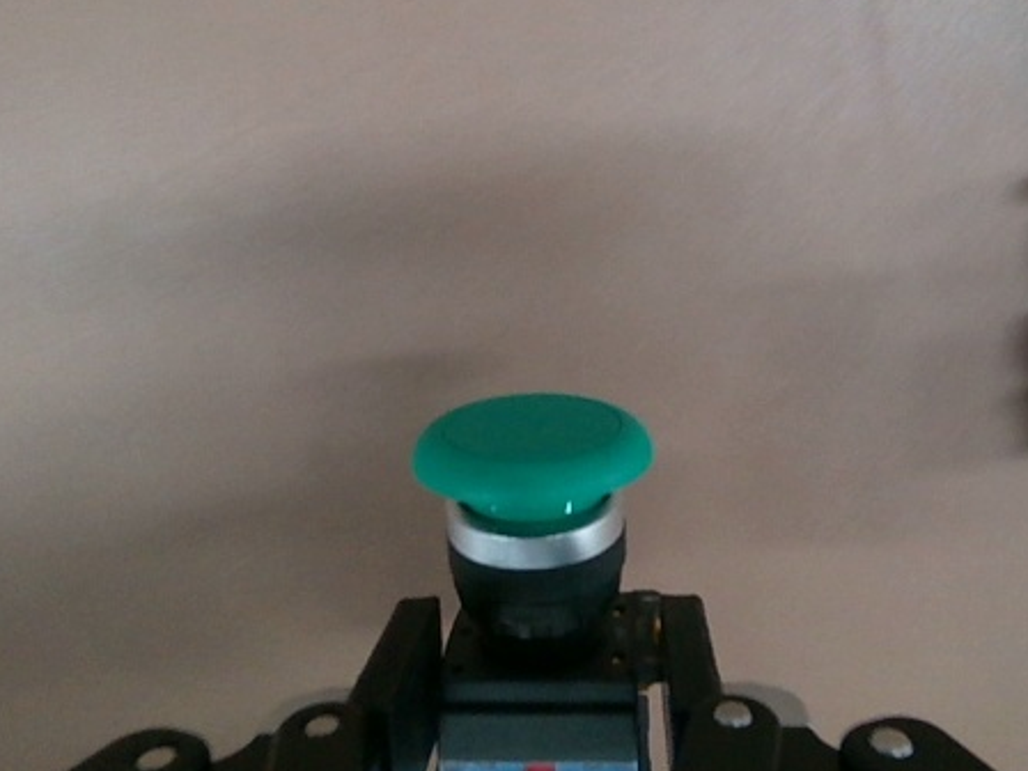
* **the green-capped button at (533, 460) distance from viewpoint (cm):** 14
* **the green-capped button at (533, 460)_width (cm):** 4
